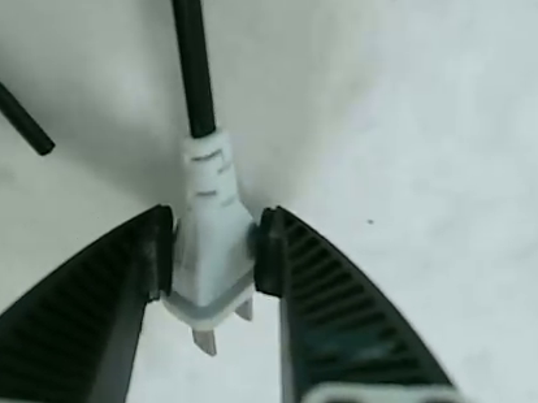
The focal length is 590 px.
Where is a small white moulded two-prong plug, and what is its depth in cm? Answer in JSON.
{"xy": [205, 185], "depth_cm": 11.2}
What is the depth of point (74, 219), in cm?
13.3
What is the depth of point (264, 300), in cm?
14.5
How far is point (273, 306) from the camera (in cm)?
14.5
